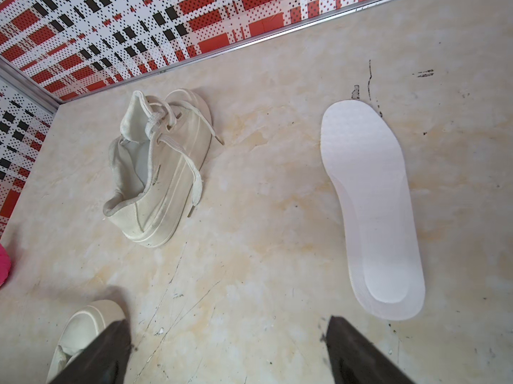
- Looking at the gripper, is the white insole at 361,152 off to its left or its right? Answer in JSON.
- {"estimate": "right"}
- How much do I need to move up or down, in my own frame, to center the gripper on the white insole at 361,152? (Unit: cm) Answer in JSON. Positive means up.
- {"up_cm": 1.2}
- how far ahead of the gripper tips is the white insole at 361,152 along its axis
(Unit: cm) Answer in JSON.
- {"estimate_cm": 22.2}
